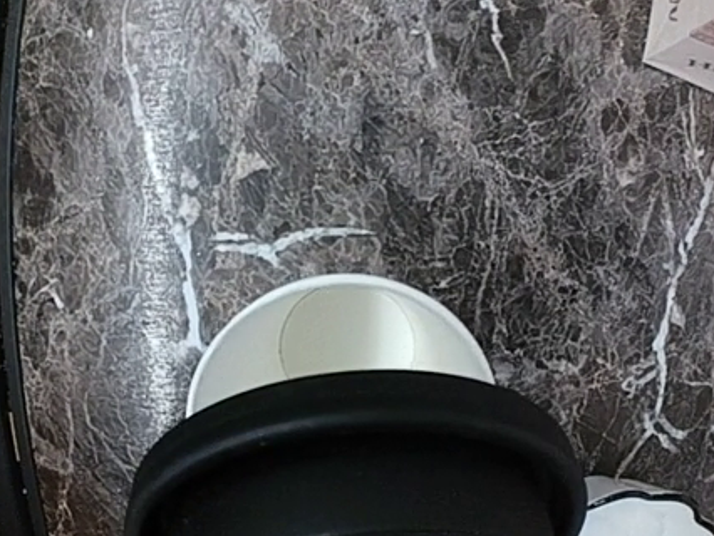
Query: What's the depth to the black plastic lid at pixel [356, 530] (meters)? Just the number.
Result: 0.072
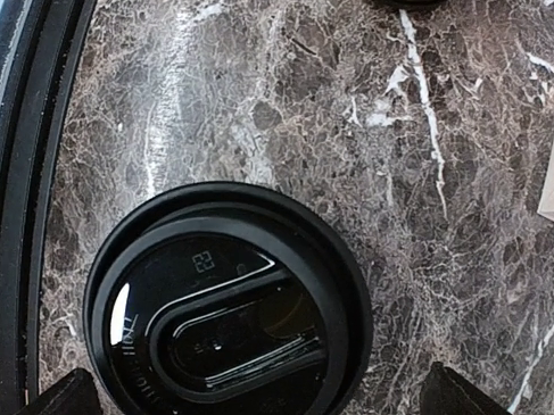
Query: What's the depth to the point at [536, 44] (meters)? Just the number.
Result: 0.217
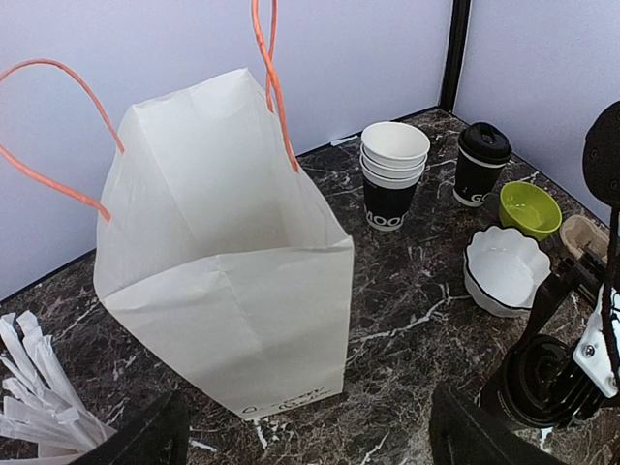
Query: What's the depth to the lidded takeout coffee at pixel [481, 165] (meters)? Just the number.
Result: 0.434
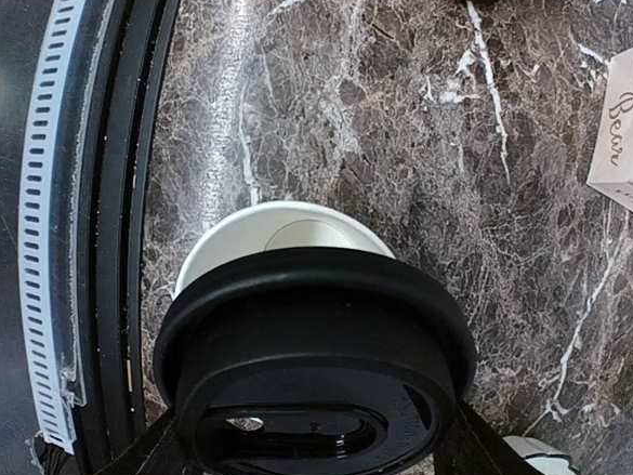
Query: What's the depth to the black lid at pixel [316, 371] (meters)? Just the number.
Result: 0.068
